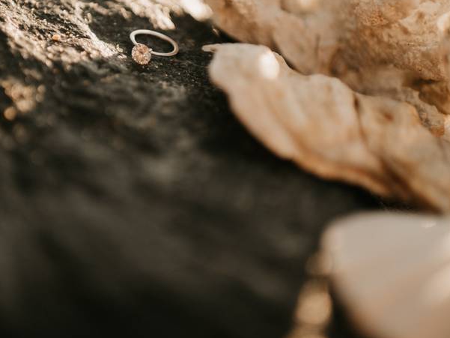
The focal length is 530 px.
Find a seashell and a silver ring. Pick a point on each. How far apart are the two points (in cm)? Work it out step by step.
Seashell: pixel (348, 131), depth ≈ 16.4 cm
Silver ring: pixel (157, 36), depth ≈ 22.6 cm
Difference in the image plane ≈ 7.1 cm
Depth difference = 22.6 - 16.4 = 6.2 cm
Distance = √(difference in the image plane² + depth difference²) = √(7.1² + 6.2²) = 9.4 cm
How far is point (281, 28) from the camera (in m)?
0.224
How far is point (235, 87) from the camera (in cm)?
16.0
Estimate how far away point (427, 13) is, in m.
0.189
